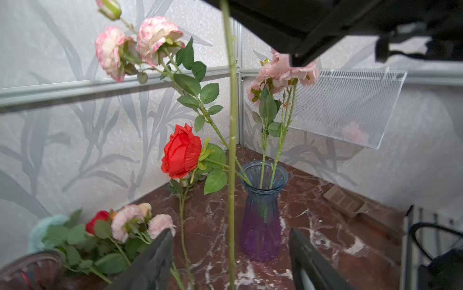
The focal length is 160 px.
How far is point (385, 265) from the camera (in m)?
0.383
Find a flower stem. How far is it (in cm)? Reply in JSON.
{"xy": [94, 270], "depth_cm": 35.8}
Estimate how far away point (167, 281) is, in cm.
8.6
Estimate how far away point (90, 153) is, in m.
0.503
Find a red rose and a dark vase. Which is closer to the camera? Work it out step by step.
Red rose: at (182, 149), depth ≈ 23.4 cm
Dark vase: at (261, 230), depth ≈ 36.7 cm
Depths: 23.4 < 36.7
Answer: red rose
